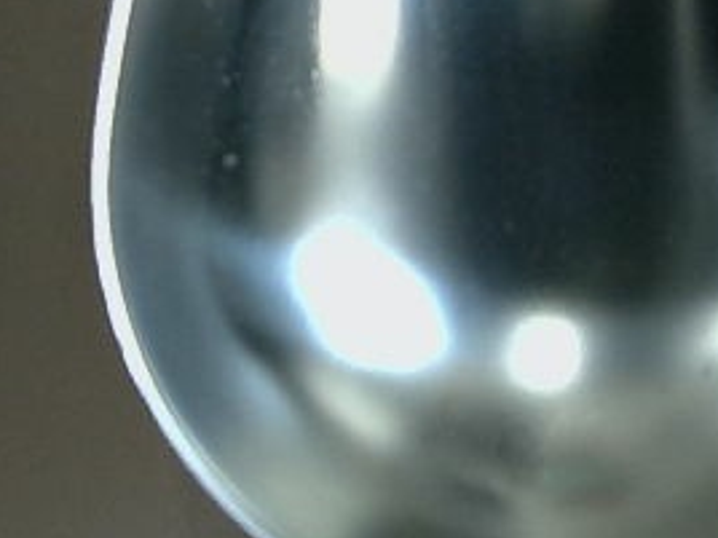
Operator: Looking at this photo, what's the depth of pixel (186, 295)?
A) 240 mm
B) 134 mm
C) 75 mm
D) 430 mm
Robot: B)
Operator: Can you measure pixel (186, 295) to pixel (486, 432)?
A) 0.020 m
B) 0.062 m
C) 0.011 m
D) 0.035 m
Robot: D)
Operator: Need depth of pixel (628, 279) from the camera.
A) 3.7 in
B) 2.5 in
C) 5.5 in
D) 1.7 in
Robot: C)
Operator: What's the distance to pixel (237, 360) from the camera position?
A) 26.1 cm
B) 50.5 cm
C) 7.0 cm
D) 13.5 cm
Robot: D)
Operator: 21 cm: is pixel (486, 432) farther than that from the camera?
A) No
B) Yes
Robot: A)
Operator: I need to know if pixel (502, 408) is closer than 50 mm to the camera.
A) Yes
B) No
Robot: B)
